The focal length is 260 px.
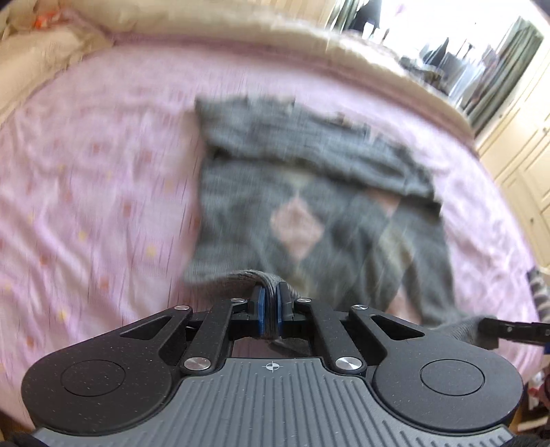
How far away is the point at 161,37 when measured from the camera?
1.752ft

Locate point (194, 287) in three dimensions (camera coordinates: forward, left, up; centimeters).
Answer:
(21.2, 6.8, -5.0)

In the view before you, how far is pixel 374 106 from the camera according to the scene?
613 mm

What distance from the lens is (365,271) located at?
0.276 meters

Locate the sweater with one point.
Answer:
[320,213]

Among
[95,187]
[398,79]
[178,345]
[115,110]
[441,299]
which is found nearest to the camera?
[178,345]

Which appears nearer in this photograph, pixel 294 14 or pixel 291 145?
pixel 291 145

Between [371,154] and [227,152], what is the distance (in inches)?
9.50

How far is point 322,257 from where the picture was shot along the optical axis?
0.885ft

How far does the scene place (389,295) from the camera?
269mm

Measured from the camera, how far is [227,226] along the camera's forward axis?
253mm

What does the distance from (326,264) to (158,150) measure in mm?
250

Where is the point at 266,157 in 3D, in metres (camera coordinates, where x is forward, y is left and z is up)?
(0.331, 0.008, 0.095)

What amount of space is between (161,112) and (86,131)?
12.2 cm

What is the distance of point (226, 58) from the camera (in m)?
0.540

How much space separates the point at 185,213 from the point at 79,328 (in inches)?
6.30

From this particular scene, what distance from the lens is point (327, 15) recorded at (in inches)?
59.00

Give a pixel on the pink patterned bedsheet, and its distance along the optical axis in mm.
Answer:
[96,192], 239 mm

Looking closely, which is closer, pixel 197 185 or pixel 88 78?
pixel 197 185
